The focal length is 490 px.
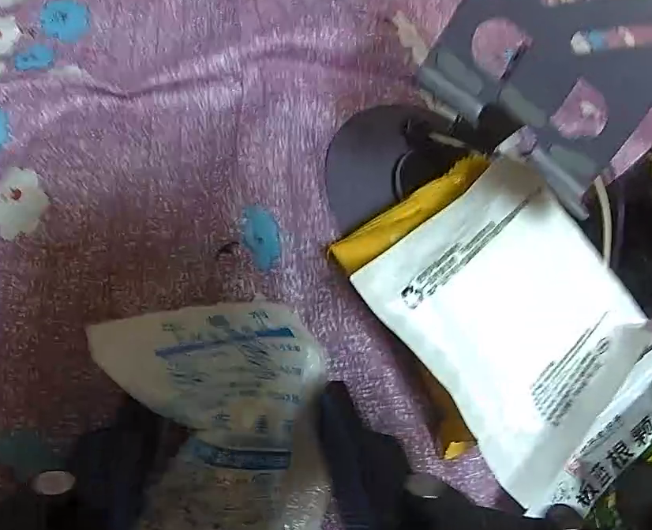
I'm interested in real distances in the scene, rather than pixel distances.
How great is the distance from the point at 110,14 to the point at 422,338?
17.3 cm

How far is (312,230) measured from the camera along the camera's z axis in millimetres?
152

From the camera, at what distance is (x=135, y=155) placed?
147 mm

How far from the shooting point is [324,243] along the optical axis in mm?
152

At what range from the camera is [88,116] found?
14.9cm

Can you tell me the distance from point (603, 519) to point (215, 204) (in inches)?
6.25

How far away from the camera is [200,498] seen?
111mm

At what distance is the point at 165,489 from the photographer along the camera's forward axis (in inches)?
4.32

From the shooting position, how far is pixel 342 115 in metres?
0.17

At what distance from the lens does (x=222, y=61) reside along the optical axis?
168mm

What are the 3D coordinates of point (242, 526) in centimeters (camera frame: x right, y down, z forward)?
(-1.9, 6.7, 11.1)

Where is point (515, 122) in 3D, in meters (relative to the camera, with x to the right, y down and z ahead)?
(0.053, -0.039, 0.124)

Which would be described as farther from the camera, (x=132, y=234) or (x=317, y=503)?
(x=132, y=234)

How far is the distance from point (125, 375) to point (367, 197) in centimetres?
9.6

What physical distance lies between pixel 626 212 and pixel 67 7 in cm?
23.5

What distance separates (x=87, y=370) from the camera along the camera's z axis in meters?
0.12

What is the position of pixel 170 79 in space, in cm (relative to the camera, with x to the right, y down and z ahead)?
(-5.4, -6.8, 16.1)

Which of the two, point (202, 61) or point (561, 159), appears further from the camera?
point (202, 61)

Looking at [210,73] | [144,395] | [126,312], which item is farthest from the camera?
[210,73]

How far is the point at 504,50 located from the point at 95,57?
0.14 meters

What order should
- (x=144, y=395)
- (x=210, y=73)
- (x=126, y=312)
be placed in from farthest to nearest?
(x=210, y=73), (x=126, y=312), (x=144, y=395)

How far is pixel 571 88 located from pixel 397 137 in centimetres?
7.4

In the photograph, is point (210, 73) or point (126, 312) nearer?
point (126, 312)
